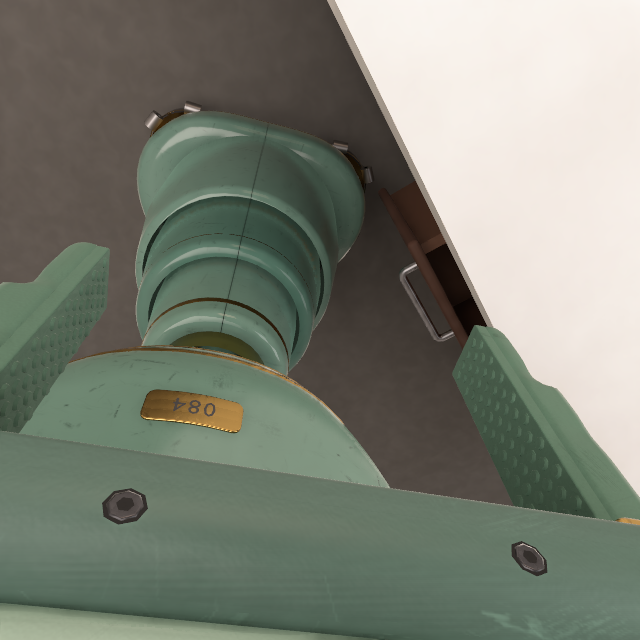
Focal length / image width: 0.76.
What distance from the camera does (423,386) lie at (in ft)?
5.180

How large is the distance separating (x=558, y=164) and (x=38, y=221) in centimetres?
125.4

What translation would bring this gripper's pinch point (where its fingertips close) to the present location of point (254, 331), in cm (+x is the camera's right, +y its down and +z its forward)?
(-6.5, 1.4, 39.4)

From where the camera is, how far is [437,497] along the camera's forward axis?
6.9 cm

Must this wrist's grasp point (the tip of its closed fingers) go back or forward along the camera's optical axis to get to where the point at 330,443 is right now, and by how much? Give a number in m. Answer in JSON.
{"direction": "forward", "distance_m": 0.176}

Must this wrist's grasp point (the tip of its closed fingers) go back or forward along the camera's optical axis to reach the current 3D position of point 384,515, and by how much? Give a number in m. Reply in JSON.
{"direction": "back", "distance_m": 0.089}

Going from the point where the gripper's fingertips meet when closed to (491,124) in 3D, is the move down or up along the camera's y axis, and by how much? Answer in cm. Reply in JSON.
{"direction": "up", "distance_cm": 15.4}

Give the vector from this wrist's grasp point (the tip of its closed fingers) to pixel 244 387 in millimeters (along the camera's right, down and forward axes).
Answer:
(-43, 46, 178)

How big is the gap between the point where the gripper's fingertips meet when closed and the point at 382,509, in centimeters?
9.3

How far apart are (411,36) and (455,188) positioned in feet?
0.397

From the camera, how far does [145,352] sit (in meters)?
0.346

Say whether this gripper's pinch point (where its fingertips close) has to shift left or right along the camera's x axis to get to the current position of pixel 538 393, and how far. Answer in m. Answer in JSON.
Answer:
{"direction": "right", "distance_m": 0.063}

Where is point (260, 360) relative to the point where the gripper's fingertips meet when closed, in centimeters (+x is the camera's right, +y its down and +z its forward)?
(-6.0, 4.7, 40.5)

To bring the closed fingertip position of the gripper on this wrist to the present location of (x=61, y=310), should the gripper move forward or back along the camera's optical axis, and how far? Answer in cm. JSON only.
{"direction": "back", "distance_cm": 4.2}

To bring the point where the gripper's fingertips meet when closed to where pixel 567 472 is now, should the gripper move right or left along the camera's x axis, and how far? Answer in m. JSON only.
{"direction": "right", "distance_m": 0.059}

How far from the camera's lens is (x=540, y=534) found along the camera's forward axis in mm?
68

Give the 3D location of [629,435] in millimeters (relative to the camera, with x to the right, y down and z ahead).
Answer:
(356, 133, 569)

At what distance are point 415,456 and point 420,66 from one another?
1.536m

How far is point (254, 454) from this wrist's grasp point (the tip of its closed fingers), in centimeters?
16.4

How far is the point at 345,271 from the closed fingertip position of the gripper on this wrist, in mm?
1226
